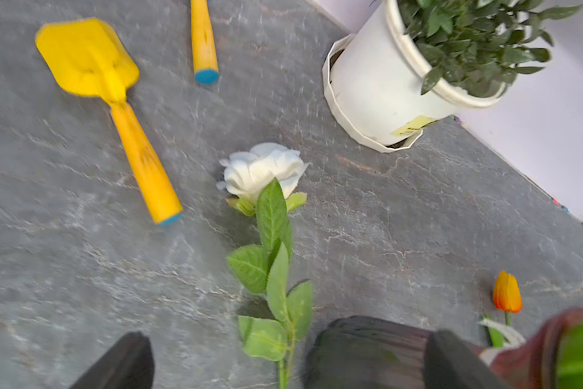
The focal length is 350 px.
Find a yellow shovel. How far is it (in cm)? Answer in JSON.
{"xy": [95, 69], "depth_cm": 30.3}
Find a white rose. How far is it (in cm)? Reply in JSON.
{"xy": [269, 161], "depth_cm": 30.7}
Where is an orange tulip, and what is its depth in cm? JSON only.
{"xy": [506, 296], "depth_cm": 44.4}
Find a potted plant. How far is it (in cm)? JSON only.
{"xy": [447, 41], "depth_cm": 33.0}
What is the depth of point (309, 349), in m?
0.328
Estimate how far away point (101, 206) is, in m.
0.291
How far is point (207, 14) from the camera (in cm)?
38.8
